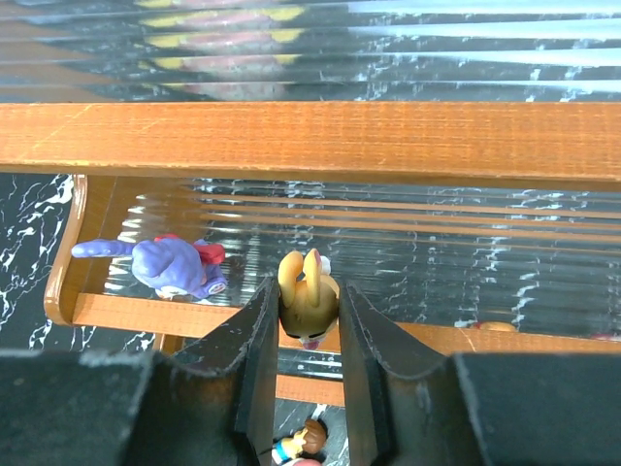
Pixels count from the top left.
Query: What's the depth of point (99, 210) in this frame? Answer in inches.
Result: 10.0
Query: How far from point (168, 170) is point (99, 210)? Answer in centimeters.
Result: 18.2
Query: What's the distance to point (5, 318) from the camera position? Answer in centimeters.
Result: 41.9
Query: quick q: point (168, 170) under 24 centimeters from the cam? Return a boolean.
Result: True
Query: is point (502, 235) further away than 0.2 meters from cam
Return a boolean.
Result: True
